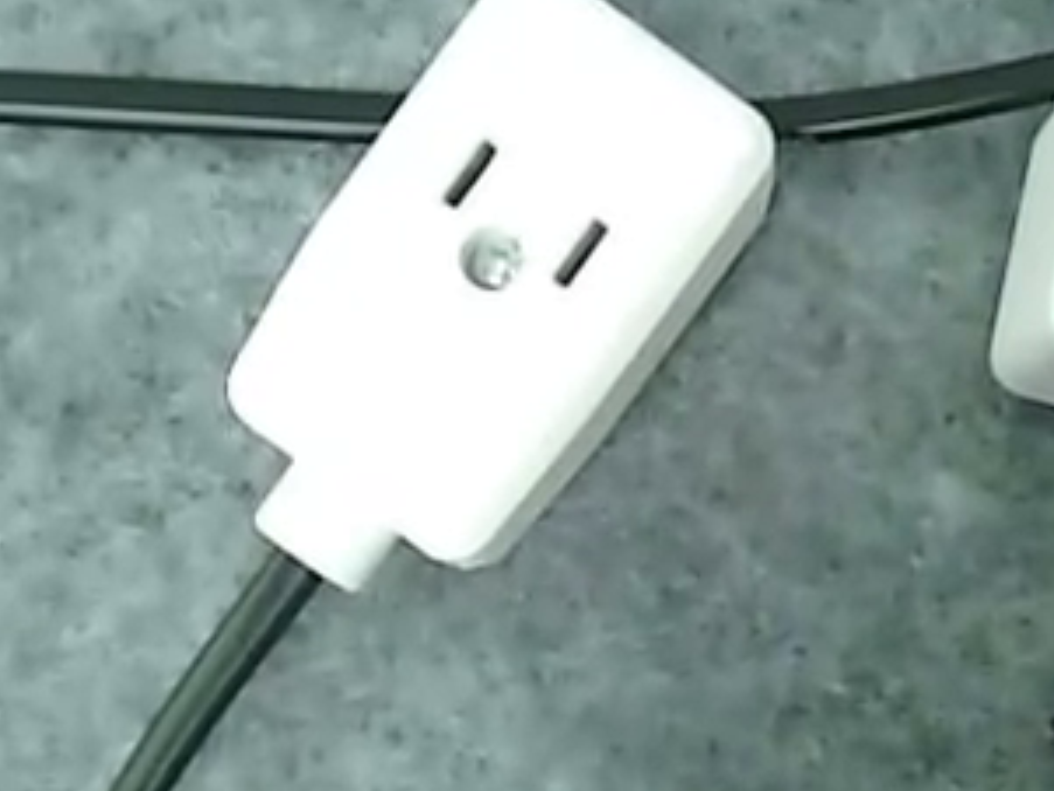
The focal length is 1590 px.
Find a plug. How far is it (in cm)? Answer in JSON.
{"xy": [569, 180], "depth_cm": 12.1}
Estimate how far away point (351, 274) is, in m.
0.120
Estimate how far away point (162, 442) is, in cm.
13.2
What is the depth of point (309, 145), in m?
0.132
